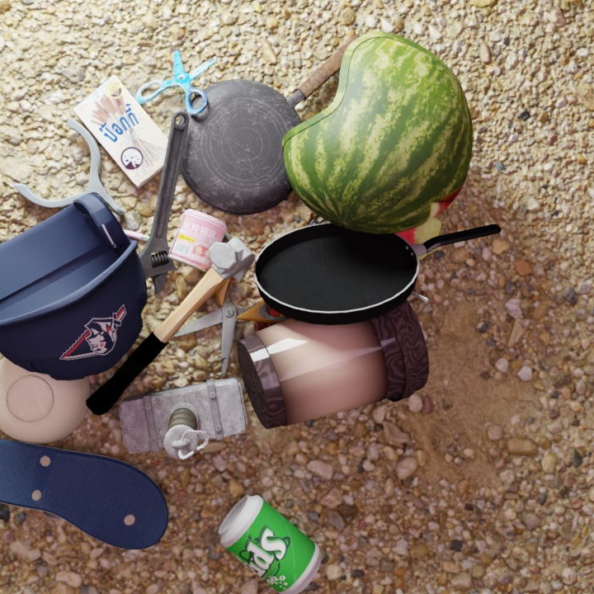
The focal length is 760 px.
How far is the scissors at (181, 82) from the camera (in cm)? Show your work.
Edge pixels: (137, 89), (208, 103)
True span parallel to the image plane ~ 10.6 cm
Span in the image = sqrt((208 - 137)**2 + (103 - 89)**2) = 72 px
Depth = focal length * true span / span in the image = 760 * 10.6 / 72 = 111.9 cm
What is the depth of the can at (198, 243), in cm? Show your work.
Edge pixels: (206, 213), (186, 264)
True span parallel to the image plane ~ 7.9 cm
Span in the image = sqrt((206 - 186)**2 + (264 - 213)**2) = 55 px
Depth = focal length * true span / span in the image = 760 * 7.9 / 55 = 109.2 cm
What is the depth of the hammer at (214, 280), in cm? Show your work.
Edge pixels: (242, 242), (101, 414)
True span parallel to the image plane ~ 31.7 cm
Span in the image = sqrt((242 - 101)**2 + (414 - 242)**2) = 222 px
Depth = focal length * true span / span in the image = 760 * 31.7 / 222 = 108.5 cm
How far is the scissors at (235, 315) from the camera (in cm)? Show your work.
Edge pixels: (231, 240), (221, 374)
True span parallel to the image plane ~ 20.0 cm
Span in the image = sqrt((231 - 221)**2 + (374 - 240)**2) = 134 px
Depth = focal length * true span / span in the image = 760 * 20.0 / 134 = 113.4 cm
